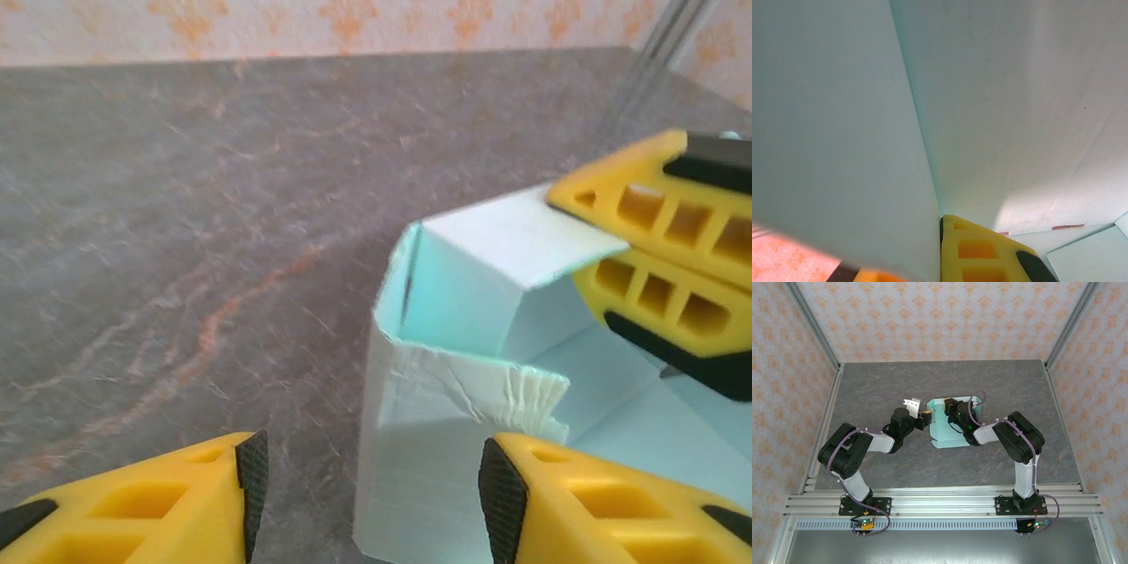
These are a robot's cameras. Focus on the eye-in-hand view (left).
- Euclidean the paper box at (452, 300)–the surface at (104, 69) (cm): 36.1
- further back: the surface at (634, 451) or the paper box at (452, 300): surface at (634, 451)
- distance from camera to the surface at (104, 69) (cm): 35.0
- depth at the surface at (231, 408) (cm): 18.6
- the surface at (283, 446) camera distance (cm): 17.9
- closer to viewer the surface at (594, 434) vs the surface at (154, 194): surface at (594, 434)
